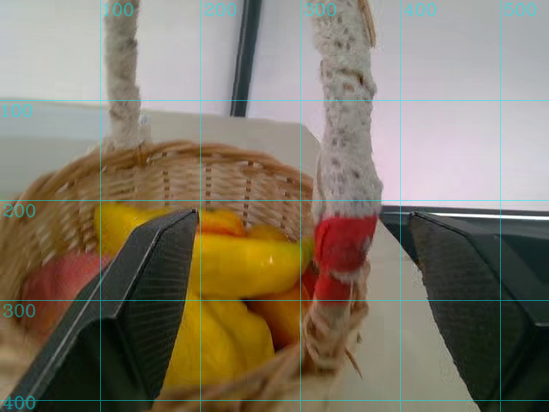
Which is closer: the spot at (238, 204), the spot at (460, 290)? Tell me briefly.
The spot at (460, 290).

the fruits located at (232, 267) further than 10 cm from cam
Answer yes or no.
yes

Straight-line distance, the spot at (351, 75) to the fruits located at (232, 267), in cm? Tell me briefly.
approx 13.8 cm

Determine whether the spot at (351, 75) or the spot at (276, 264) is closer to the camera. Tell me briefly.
It looks like the spot at (351, 75) is nearer.

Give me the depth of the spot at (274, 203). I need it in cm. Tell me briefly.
Roughly 28.5 cm from the viewpoint.

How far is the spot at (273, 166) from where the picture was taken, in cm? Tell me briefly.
About 27.5 cm from the camera.

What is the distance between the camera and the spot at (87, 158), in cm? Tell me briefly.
The camera is 22.8 cm from the spot at (87, 158).

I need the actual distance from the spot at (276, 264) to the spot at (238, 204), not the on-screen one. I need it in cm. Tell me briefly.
Approximately 9.2 cm.

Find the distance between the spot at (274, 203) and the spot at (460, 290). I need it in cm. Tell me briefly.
About 21.4 cm apart.

